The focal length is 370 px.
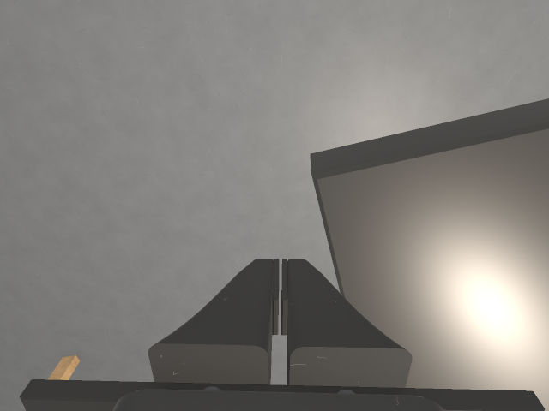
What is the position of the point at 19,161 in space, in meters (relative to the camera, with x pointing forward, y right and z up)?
(1.006, -0.700, 0.121)

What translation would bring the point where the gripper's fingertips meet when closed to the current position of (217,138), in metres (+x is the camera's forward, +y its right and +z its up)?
(0.788, -0.149, 0.202)

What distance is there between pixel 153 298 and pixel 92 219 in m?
0.331

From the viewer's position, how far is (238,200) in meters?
1.026

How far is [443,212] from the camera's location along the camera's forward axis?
16.6 cm

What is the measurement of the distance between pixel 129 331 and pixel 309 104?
100.6cm

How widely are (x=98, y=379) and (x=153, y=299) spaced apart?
1.723 ft

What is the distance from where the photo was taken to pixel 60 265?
3.855 ft

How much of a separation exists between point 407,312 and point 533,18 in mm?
877

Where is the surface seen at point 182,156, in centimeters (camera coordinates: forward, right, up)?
(97.1, -24.4, 13.1)

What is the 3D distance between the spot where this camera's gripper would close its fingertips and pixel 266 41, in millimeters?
782

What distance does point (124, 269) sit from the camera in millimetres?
1168

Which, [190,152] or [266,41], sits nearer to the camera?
[266,41]

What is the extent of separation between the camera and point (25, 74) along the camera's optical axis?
89.3 centimetres

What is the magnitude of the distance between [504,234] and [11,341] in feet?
5.538

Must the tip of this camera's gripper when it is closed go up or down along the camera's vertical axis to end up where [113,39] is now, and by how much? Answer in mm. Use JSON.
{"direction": "up", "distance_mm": 411}

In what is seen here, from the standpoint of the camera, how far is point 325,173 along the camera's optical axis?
0.531 ft

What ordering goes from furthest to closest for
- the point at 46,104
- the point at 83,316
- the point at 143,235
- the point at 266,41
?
the point at 83,316 → the point at 143,235 → the point at 46,104 → the point at 266,41

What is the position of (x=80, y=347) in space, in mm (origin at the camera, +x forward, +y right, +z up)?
(1360, -720, -526)

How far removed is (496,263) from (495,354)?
0.065 m

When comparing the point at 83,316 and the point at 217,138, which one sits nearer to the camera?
the point at 217,138

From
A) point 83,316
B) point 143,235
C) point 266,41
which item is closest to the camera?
point 266,41

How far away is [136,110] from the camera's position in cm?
91.9

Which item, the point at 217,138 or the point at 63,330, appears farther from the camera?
the point at 63,330

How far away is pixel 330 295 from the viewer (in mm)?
127

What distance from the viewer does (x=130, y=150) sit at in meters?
0.972
